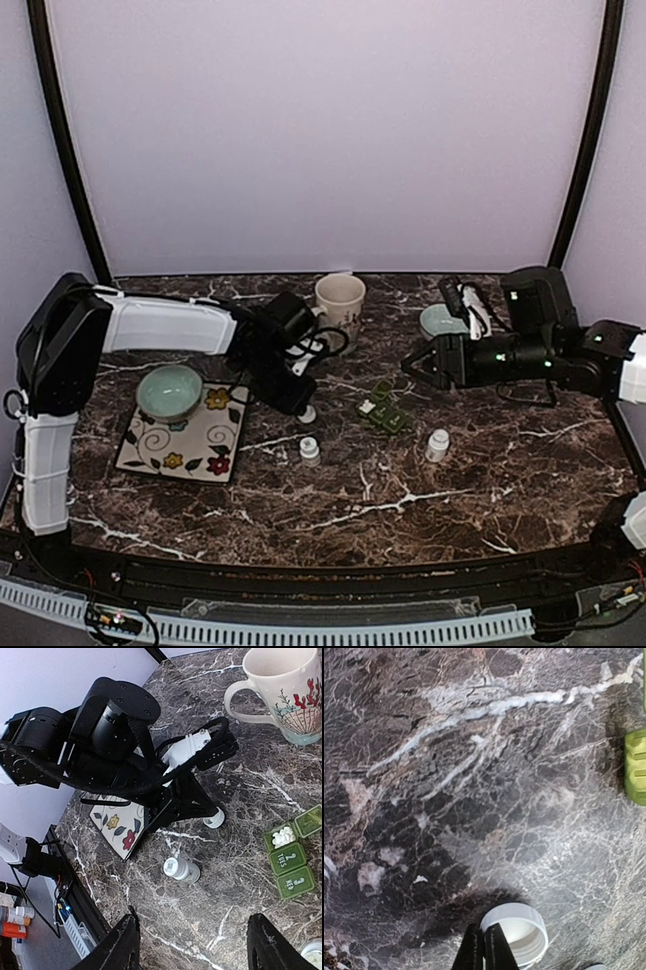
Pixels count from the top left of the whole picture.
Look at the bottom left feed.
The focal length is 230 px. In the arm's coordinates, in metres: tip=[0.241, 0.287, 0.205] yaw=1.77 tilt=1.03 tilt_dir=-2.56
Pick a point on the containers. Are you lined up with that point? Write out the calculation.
Containers: at (290, 861)
Spot straight below the gripper: (281, 916)
Error right in the image ≈ 0.021 m
Error up in the image ≈ 0.059 m
Image right, in the arm's axes = (cos(yaw), sin(yaw)) = (cos(1.77), sin(1.77)) = (-0.198, 0.980)
Image up, in the arm's axes = (-sin(yaw), cos(yaw)) = (-0.980, -0.198)
Move = error right × image right + error up × image up = 0.021 × (-0.198, 0.980) + 0.059 × (-0.980, -0.198) = (-0.062, 0.009) m
New position = tip + move = (0.241, 0.287) + (-0.062, 0.009) = (0.179, 0.296) m
Length of the move = √((-0.062)² + 0.009²) = 0.063 m
Lined up (within 0.02 m)? 0.063 ≥ 0.02, so no
